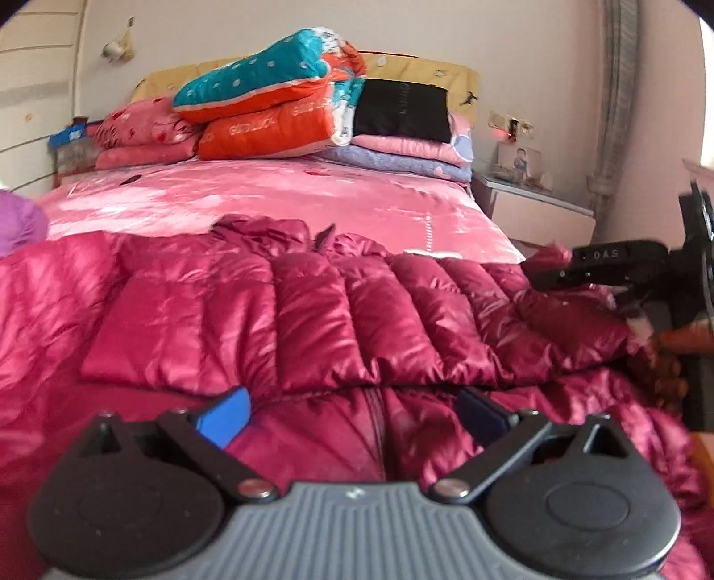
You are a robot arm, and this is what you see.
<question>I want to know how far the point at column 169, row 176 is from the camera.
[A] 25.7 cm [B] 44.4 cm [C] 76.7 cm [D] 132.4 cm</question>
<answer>[C]</answer>
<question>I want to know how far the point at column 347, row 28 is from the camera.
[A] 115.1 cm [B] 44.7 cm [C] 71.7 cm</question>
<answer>[A]</answer>
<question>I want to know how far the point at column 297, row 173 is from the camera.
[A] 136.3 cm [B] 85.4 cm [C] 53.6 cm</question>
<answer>[B]</answer>
